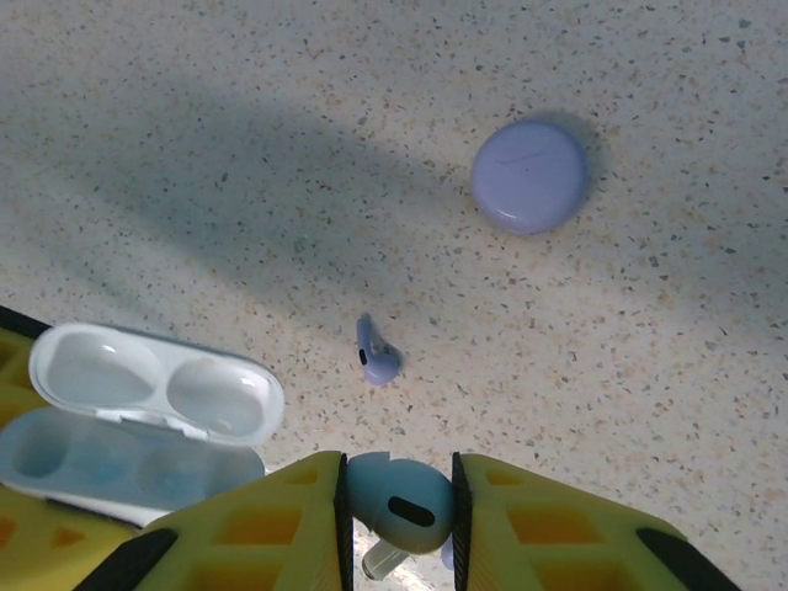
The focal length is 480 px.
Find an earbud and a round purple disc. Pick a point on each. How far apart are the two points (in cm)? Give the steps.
Earbud: at (382, 363), depth: about 22.3 cm
Round purple disc: at (530, 175), depth: about 20.1 cm
Difference across the image: about 10.2 cm
Depth difference = 22.3 - 20.1 = 2.2 cm
Total distance = sqrt(difference across the image^2 + depth difference^2) = sqrt(10.2^2 + 2.2^2) = 10.4 cm
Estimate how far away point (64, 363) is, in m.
0.115
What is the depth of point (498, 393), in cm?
21.6
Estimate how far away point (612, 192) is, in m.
0.209
